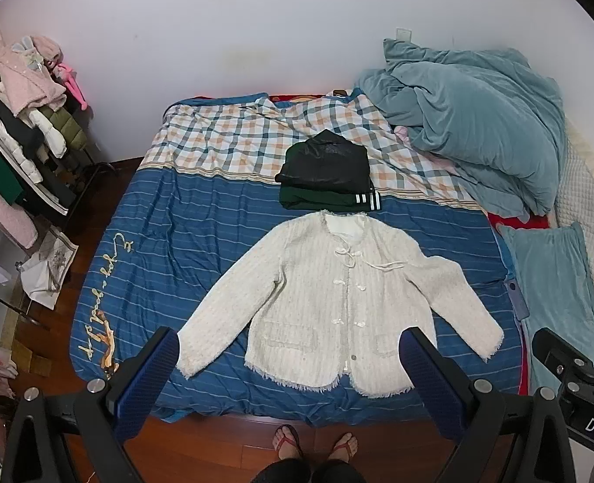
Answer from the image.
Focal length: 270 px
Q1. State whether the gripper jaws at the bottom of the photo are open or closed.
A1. The gripper jaws are open, with a wide gap between them.

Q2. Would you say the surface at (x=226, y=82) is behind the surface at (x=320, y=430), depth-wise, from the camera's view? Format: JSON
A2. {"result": true}

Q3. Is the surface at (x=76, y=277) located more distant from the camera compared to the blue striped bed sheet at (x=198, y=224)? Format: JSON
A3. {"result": true}

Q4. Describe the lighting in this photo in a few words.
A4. Fairly even indoor lighting

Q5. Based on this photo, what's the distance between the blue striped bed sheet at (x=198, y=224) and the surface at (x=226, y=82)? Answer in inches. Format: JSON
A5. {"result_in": 35.3}

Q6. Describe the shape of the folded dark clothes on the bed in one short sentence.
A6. They form a roughly rectangular stack.

